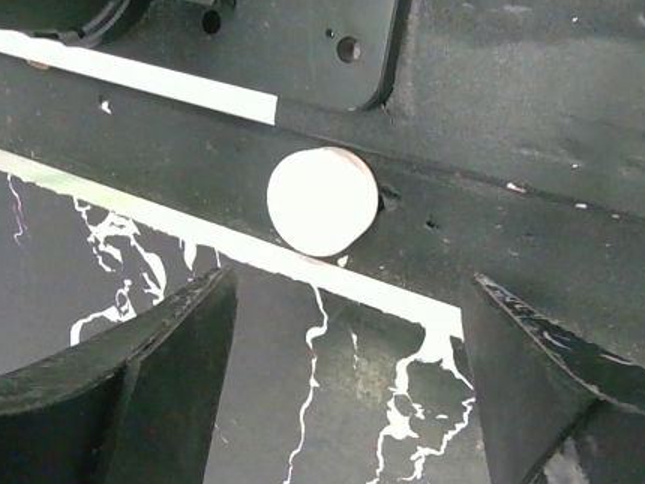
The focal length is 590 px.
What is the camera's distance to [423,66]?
0.139m

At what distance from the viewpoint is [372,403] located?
17.6 cm

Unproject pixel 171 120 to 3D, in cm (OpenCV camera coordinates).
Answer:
(-5.1, -4.1, 20.0)

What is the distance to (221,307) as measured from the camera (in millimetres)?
134

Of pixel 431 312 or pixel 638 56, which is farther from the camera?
pixel 431 312

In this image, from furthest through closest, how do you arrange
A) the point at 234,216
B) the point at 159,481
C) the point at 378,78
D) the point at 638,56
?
the point at 234,216
the point at 378,78
the point at 638,56
the point at 159,481

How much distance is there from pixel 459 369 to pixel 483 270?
28mm

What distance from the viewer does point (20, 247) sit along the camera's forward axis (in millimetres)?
233

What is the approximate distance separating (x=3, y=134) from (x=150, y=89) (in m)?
0.098

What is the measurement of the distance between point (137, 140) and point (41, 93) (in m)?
0.048

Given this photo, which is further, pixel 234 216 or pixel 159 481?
pixel 234 216

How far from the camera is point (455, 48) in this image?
13.4cm

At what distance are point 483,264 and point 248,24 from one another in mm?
91

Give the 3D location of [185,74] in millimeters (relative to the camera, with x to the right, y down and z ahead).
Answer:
(-38, -47, 163)

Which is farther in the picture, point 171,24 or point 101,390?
point 171,24

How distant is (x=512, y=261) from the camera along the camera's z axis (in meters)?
0.159

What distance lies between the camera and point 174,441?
0.103 m

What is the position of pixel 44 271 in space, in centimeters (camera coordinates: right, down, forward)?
(-10.6, 1.1, 23.0)

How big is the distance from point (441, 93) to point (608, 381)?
8.3 centimetres

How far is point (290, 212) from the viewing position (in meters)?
0.176

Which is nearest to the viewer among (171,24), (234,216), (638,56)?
(638,56)

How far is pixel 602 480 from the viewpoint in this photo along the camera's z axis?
0.069m
